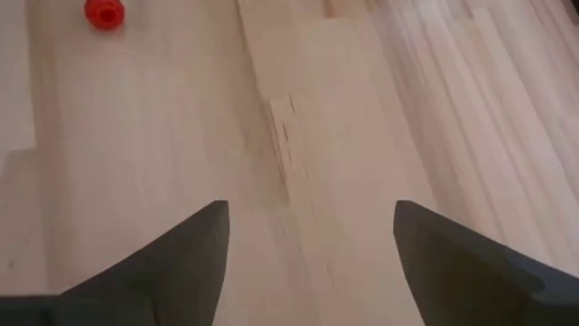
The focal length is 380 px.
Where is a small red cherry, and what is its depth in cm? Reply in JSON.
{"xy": [102, 7], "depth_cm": 23.1}
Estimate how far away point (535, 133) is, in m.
0.332
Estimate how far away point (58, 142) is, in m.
0.215
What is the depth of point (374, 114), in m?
0.287
